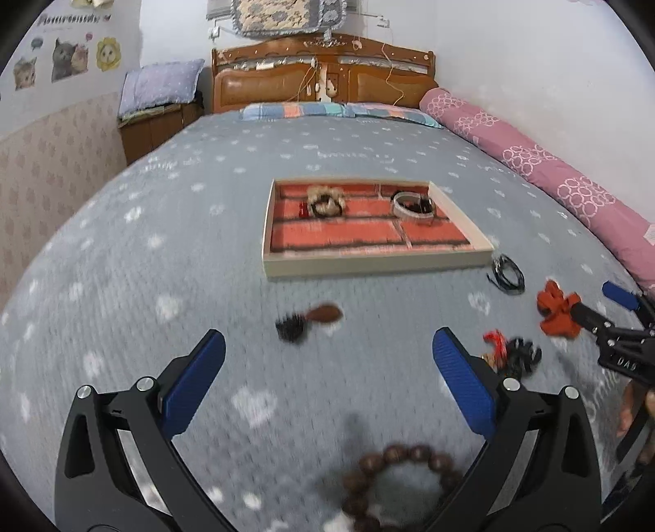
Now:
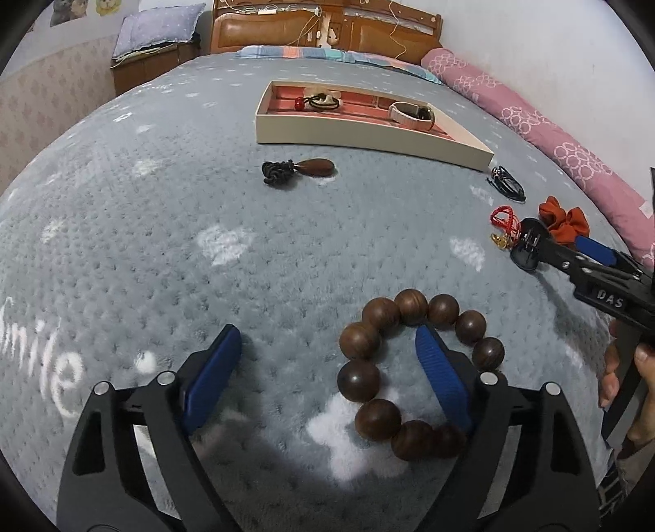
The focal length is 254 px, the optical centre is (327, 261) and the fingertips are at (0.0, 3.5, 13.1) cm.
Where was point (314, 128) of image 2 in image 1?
[318, 265]
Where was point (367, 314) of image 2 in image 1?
[362, 464]
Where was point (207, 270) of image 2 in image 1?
[247, 431]
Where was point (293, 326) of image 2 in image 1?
[313, 470]
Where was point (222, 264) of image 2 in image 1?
[257, 426]
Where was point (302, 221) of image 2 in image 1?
[314, 382]
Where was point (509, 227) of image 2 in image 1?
[498, 352]
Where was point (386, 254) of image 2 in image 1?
[382, 405]
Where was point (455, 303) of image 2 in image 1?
[428, 449]
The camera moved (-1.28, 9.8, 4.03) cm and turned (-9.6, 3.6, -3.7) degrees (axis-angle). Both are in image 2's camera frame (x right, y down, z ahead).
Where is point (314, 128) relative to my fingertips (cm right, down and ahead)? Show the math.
In image 1: (318, 265)
Lens distortion: too large to triangulate
Depth ≈ 24.8 cm
Right of the camera ≈ -1.4 cm
Down from the camera ≈ -14.4 cm
From the fingertips = (right, down, depth) - fingertips = (-1.4, -14.4, 24.8) - (0.0, 3.5, 13.1) = (-1.4, -17.9, 11.7) cm
If I closed now, would that point be between the fingertips? no
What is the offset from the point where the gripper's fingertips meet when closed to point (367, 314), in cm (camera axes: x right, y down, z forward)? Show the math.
In image 1: (362, 464)
Lens distortion: too large to triangulate
Depth ≈ 12.1 cm
Right of the camera = (x - centre x) · depth / focal length = (367 - 327) · 12.1 / 254 = 1.9 cm
Down from the camera = (y - centre y) · depth / focal length = (314 - 261) · 12.1 / 254 = 2.5 cm
From the fingertips = (right, down, depth) - fingertips = (1.9, 2.5, 12.1) - (0.0, 3.5, 13.1) = (1.9, -1.0, -1.0) cm
If I closed now, would that point be between the fingertips? maybe
